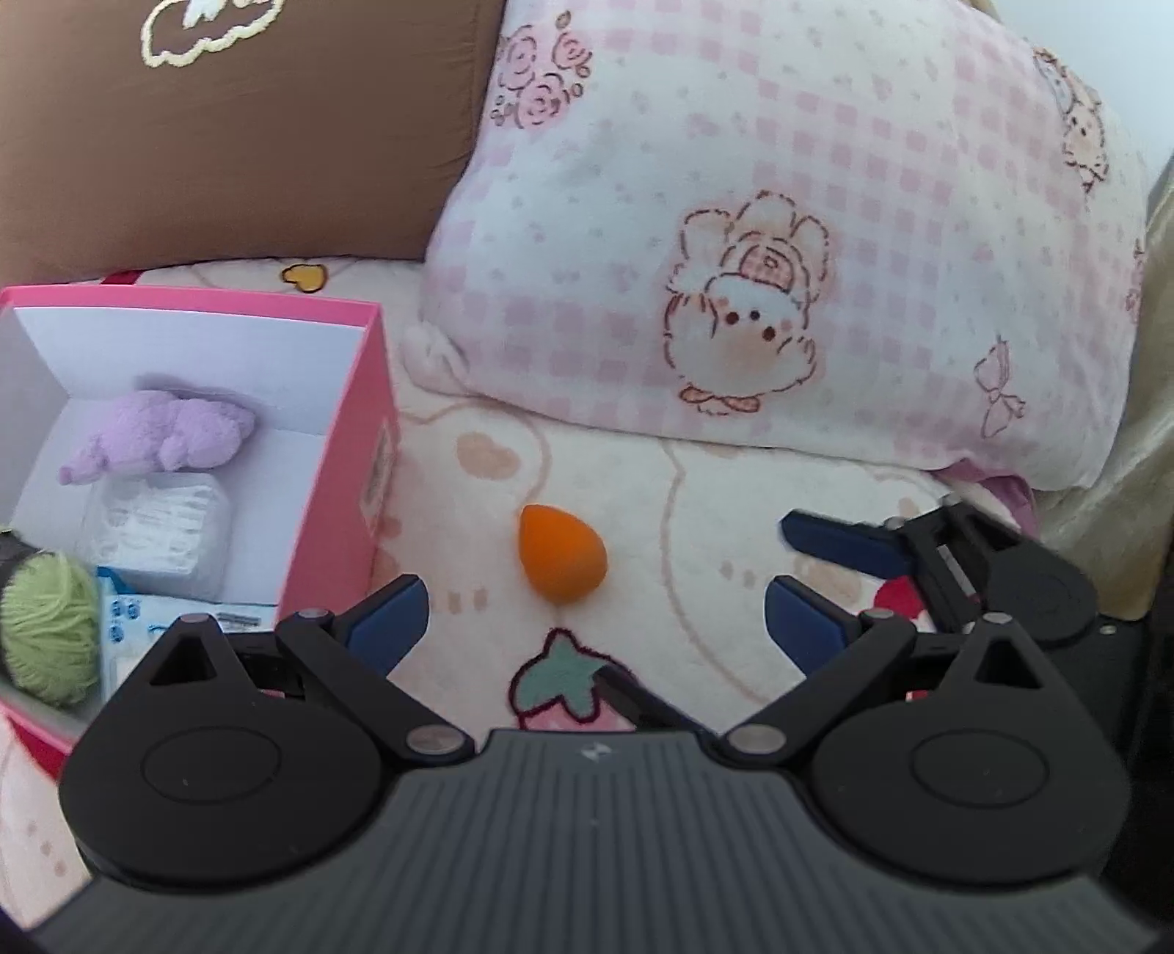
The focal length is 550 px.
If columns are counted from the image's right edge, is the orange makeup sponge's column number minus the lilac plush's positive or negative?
negative

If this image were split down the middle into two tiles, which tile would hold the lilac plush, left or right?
left

